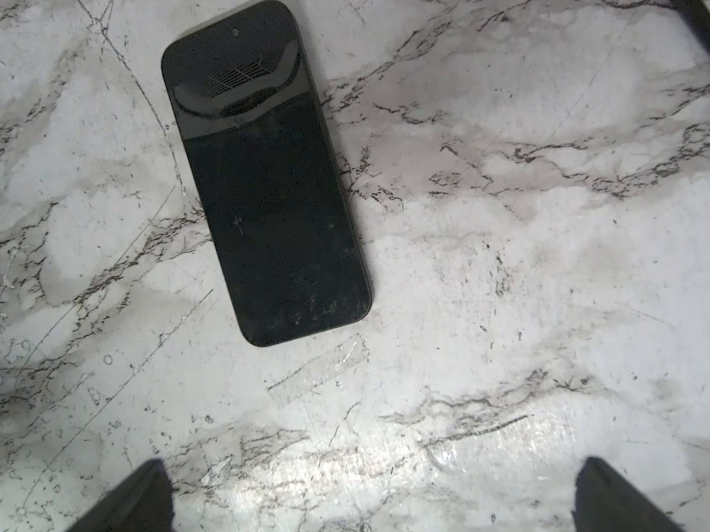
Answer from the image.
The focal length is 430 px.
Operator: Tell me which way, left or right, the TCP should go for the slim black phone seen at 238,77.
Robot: left
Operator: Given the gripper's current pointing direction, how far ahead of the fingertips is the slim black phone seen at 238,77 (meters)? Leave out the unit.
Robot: 0.151
